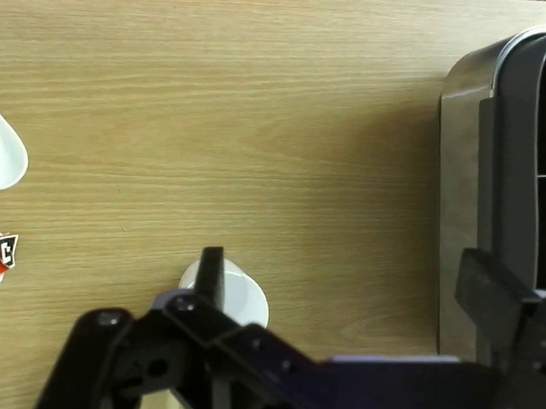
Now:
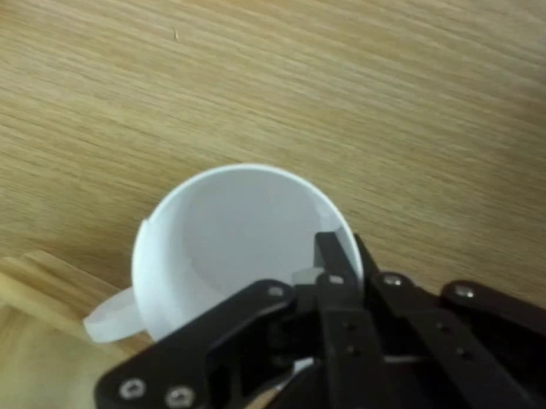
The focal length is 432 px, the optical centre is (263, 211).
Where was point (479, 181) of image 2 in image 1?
[299, 244]
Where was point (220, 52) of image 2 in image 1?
[150, 228]
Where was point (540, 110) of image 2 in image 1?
[316, 200]
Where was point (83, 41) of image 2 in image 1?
[74, 249]
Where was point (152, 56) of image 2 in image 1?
[115, 243]
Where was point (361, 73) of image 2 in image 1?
[225, 214]
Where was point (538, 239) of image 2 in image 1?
[335, 260]
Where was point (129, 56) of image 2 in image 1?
[102, 248]
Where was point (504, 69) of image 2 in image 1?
[293, 187]
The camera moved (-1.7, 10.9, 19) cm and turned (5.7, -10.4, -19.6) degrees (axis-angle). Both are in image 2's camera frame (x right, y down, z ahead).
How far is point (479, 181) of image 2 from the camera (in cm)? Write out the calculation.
Same point in image 1: (299, 244)
Lens distortion: small
Without the rotation = (299, 244) rotated by (-5.7, 10.4, 19.6) degrees = (358, 313)
Parallax in y = 313 - 181 = 132 px
Pixels from centre = 313 - 211 = 102 px
Depth = (focal length · move down - pixels from centre · move ahead) / parallax = (432 · 10.9 - 102 · 19) / 132 = (4708.8 - 1938) / 132 = 2770.8 / 132 = 21.0 cm
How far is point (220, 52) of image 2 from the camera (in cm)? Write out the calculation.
Same point in image 1: (150, 228)
Lens distortion: small
Without the rotation = (150, 228) rotated by (-5.7, 10.4, 19.6) degrees = (223, 244)
Parallax in y = 244 - 52 = 192 px
Pixels from centre = 244 - 211 = 33 px
Depth = (focal length · move down - pixels from centre · move ahead) / parallax = (432 · 10.9 - 33 · 19) / 192 = (4708.8 - 627) / 192 = 4081.8 / 192 = 21.3 cm
